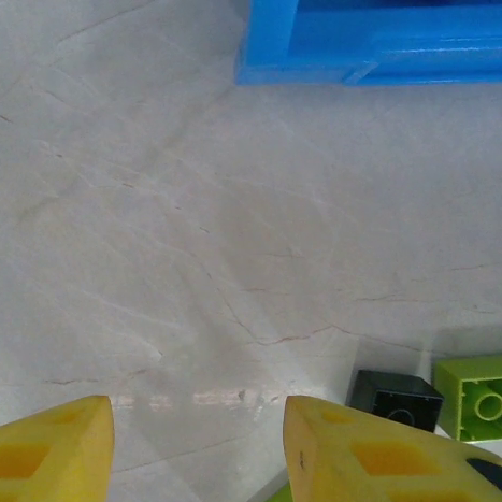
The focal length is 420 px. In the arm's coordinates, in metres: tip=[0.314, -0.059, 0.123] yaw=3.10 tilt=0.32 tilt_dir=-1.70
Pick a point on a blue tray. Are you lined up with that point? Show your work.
Blue tray: at (395, 48)
Where the gripper would land: (190, 304)
Offset right in the image ≈ 0.061 m
Offset up in the image ≈ 0.093 m
Image right, in the arm's axes = (cos(yaw), sin(yaw)) = (cos(3.10), sin(3.10)) = (-0.999, 0.042)
Image up, in the arm's axes = (-sin(yaw), cos(yaw)) = (-0.042, -0.999)
Move = offset right × image right + offset up × image up = 0.061 × (-0.999, 0.042) + 0.093 × (-0.042, -0.999) = (-0.065, -0.090) m
Goal = tip + move = (0.314, -0.059) + (-0.065, -0.090) = (0.249, -0.149) m
Length of the move = √((-0.065)² + (-0.090)²) = 0.111 m
Lined up (within 0.02 m)? 0.111 ≥ 0.02, so no
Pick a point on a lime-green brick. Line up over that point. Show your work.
Lime-green brick: at (500, 395)
Where the gripper would land: (190, 304)
Offset right in the image ≈ 0.140 m
Offset up in the image ≈ -0.040 m
Image right, in the arm's axes = (cos(yaw), sin(yaw)) = (cos(3.10), sin(3.10)) = (-0.999, 0.042)
Image up, in the arm's axes = (-sin(yaw), cos(yaw)) = (-0.042, -0.999)
Move = offset right × image right + offset up × image up = 0.140 × (-0.999, 0.042) + (-0.040) × (-0.042, -0.999) = (-0.138, 0.046) m
Goal = tip + move = (0.314, -0.059) + (-0.138, 0.046) = (0.176, -0.013) m
Length of the move = √((-0.138)² + 0.046²) = 0.145 m
Lined up before moving (within 0.02 m)? 0.145 ≥ 0.02, so no
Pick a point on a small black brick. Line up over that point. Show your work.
Small black brick: at (395, 395)
Where the gripper would land: (190, 304)
Offset right in the image ≈ 0.088 m
Offset up in the image ≈ -0.036 m
Image right, in the arm's axes = (cos(yaw), sin(yaw)) = (cos(3.10), sin(3.10)) = (-0.999, 0.042)
Image up, in the arm's axes = (-sin(yaw), cos(yaw)) = (-0.042, -0.999)
Move = offset right × image right + offset up × image up = 0.088 × (-0.999, 0.042) + (-0.036) × (-0.042, -0.999) = (-0.086, 0.040) m
Goal = tip + move = (0.314, -0.059) + (-0.086, 0.040) = (0.228, -0.019) m
Length of the move = √((-0.086)² + 0.040²) = 0.095 m
Lined up before moving (within 0.02 m)? 0.095 ≥ 0.02, so no
